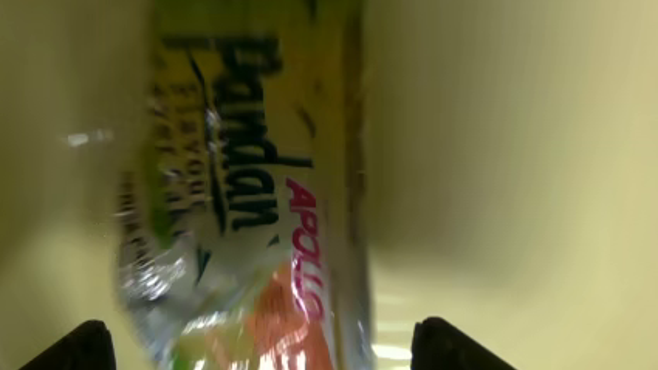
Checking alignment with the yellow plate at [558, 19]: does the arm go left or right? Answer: Right!
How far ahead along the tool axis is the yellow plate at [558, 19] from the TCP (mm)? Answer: Close to 30 mm.
